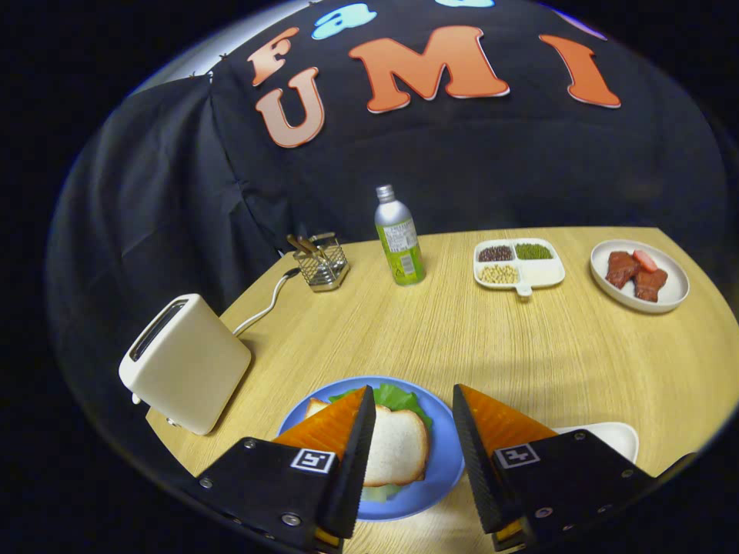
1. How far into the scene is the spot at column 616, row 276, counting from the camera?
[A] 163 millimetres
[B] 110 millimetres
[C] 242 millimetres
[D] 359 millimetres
C
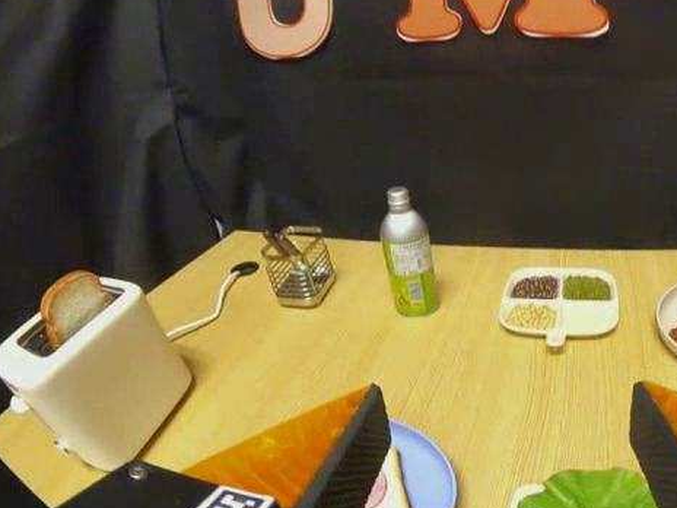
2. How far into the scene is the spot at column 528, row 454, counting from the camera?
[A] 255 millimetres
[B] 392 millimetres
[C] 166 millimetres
B
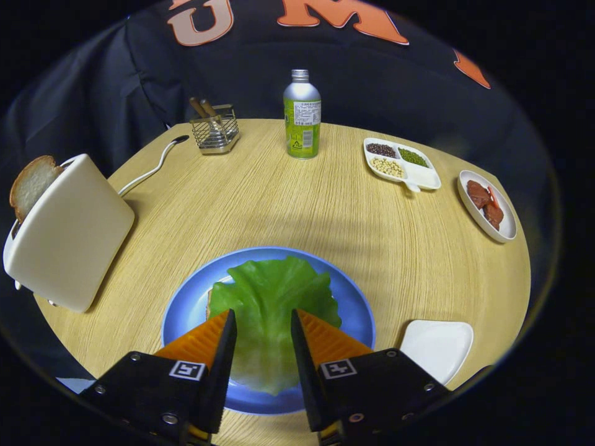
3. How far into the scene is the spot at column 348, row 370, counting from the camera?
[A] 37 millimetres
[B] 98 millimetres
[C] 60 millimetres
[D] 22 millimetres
C
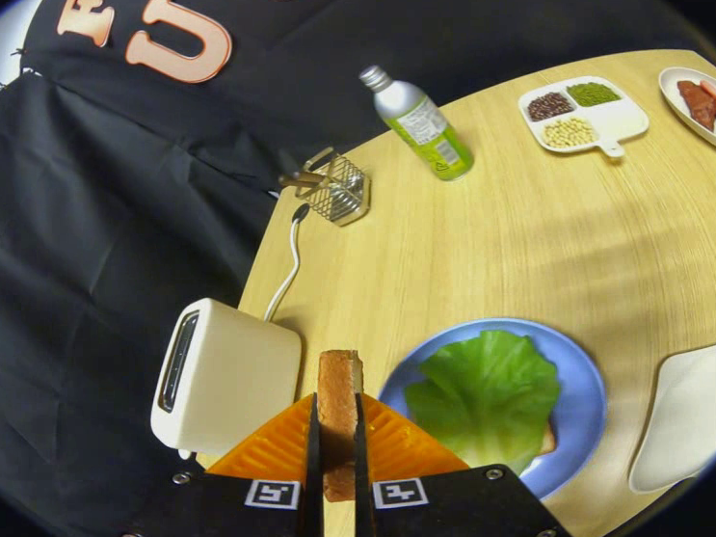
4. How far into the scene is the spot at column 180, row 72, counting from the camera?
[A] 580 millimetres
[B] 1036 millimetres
A
